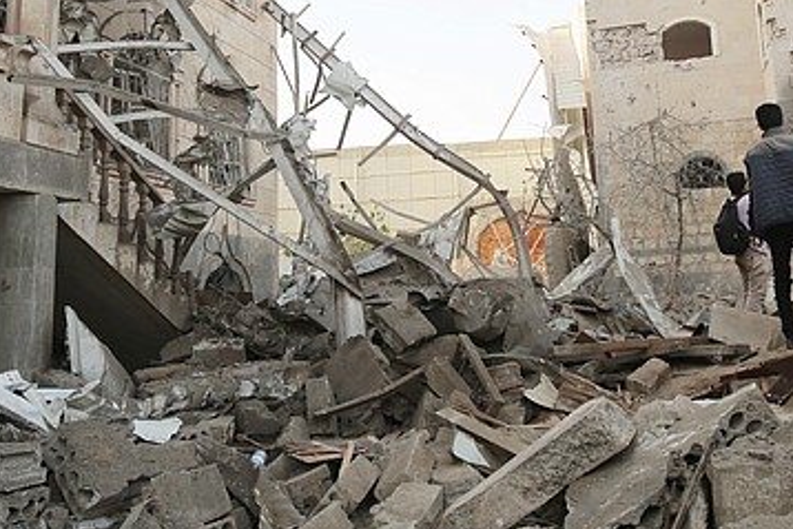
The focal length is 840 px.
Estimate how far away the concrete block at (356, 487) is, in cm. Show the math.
Endpoints: (373, 461), (344, 509)
True size ≈ 29.9 cm
Size in pixels = √((373 - 344)² + (509 - 461)²) = 56 px
Depth = focal length · true size / size in pixels = 840 · 29.9 / 56 = 448.5 cm
